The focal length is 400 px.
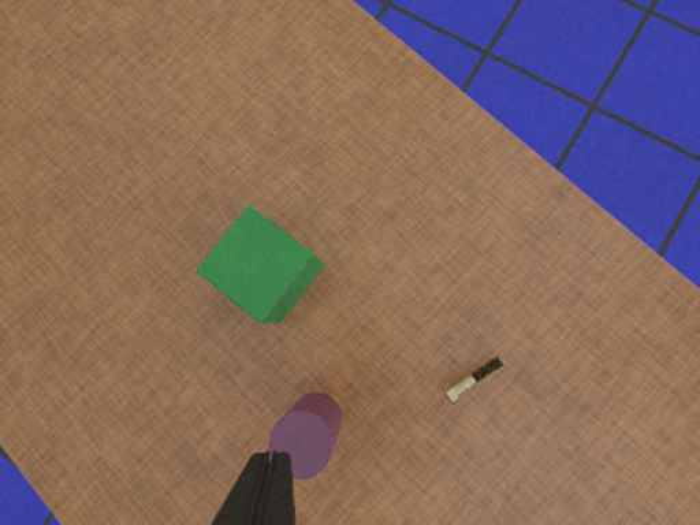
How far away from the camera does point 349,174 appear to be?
191mm

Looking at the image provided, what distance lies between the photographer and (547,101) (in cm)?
18.9

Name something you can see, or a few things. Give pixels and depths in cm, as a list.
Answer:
- cylinder (308, 434): 13.9 cm
- bolt (470, 380): 16.8 cm
- block (260, 267): 15.3 cm

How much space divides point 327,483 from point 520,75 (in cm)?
20.9

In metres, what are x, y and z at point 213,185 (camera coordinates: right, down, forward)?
(-0.067, -0.038, 0.195)

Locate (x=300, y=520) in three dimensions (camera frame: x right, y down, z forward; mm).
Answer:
(-22, 111, 171)

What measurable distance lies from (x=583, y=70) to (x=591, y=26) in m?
0.024

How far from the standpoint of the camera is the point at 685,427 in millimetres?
165

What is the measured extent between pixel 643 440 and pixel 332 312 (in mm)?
141

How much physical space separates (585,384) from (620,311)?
0.117 ft

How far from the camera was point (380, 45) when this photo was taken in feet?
0.653

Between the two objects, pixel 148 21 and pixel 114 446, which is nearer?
pixel 114 446

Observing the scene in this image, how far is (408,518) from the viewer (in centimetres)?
16.8

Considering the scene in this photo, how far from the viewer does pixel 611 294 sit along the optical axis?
0.174m

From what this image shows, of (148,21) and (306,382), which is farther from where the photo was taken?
(148,21)

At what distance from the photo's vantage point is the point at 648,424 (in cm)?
16.6

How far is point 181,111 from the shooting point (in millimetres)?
202
